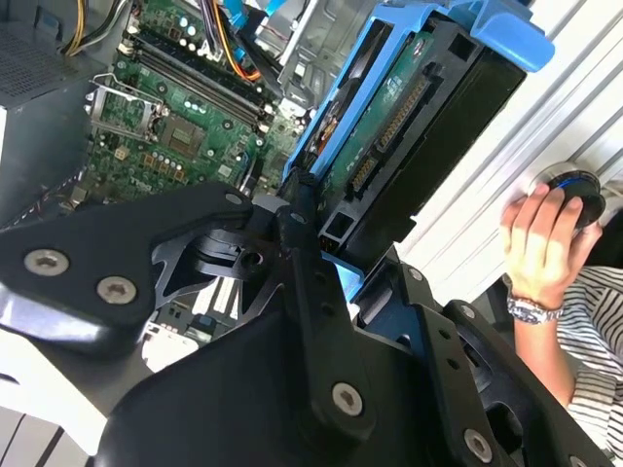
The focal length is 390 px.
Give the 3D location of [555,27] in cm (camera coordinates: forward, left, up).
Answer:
(36.7, -23.6, 19.6)

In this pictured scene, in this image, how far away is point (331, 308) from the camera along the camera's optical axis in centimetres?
8.2

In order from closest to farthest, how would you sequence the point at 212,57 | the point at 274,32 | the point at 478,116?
1. the point at 478,116
2. the point at 274,32
3. the point at 212,57

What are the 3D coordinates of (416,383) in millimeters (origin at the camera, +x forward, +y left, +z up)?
(83, -23, -33)

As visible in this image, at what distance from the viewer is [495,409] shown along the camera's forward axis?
0.10 m

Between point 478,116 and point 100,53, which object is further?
point 100,53

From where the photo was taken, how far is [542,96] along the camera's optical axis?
402 mm

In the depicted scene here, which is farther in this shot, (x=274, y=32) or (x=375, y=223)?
(x=274, y=32)

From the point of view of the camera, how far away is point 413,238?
0.51 meters

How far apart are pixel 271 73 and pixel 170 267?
0.870 ft

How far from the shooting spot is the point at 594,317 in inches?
27.58

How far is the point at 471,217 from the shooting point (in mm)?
487

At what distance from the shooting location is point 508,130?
424 mm

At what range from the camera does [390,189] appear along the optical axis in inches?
4.60

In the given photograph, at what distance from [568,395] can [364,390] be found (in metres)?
0.72

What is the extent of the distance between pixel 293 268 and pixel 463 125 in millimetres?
61

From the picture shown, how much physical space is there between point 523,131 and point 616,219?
41.7cm

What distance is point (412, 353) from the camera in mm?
91

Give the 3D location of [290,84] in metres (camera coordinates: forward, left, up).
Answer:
(0.265, 0.013, 0.101)

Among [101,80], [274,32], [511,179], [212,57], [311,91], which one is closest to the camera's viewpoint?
[311,91]

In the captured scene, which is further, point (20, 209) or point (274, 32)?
point (20, 209)

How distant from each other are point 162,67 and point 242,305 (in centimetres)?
35.3

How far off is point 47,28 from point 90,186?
0.551ft
